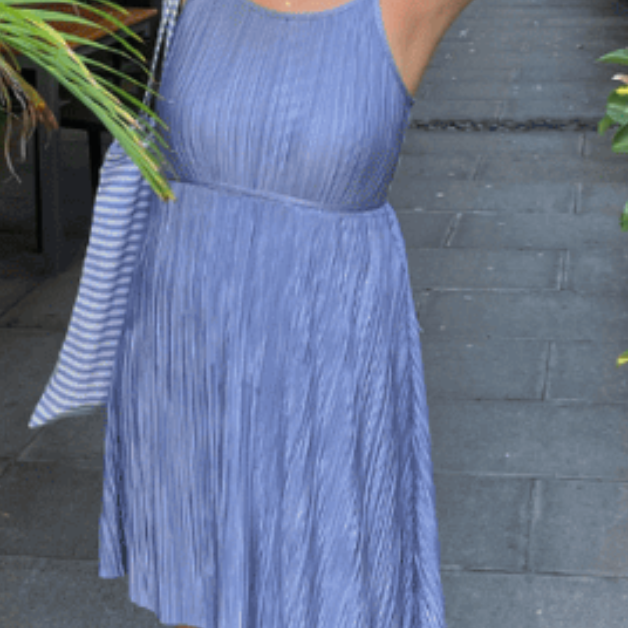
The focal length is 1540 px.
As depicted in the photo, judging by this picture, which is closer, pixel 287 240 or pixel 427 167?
pixel 287 240

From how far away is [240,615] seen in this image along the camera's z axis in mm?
2172

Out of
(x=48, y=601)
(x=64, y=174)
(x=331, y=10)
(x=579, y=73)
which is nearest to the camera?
(x=331, y=10)

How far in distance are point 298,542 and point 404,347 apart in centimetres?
31

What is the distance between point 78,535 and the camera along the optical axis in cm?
371

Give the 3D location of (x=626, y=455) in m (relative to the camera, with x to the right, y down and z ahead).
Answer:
(0.82, 0.37, 3.99)

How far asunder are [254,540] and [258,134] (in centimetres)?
56

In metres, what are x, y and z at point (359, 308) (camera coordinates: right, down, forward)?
(0.06, -0.01, 2.10)

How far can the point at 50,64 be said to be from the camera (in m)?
1.63

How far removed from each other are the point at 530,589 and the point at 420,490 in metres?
1.18

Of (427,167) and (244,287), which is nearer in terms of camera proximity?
(244,287)

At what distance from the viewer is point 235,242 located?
2.08 m

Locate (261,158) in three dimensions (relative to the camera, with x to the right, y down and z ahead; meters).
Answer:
(-0.07, -0.21, 2.05)

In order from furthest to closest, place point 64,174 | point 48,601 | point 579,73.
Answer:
point 579,73 → point 64,174 → point 48,601

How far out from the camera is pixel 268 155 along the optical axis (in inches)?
80.8

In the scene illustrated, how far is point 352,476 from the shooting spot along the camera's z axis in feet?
7.02

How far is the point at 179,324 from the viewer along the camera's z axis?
6.98ft

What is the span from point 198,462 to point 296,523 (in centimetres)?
16

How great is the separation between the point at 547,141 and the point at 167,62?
5139 millimetres

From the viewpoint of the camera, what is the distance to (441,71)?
28.8 feet

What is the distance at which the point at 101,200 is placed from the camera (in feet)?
7.24

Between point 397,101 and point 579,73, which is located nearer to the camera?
point 397,101

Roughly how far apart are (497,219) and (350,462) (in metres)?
4.00
